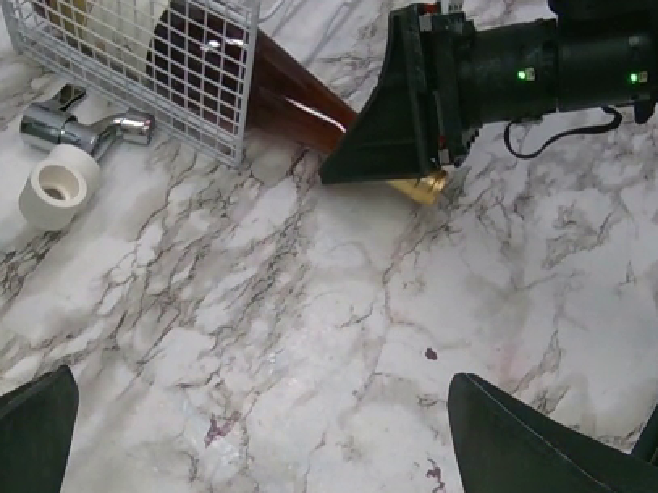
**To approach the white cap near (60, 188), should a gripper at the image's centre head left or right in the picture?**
left

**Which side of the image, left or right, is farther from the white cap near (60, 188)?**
right

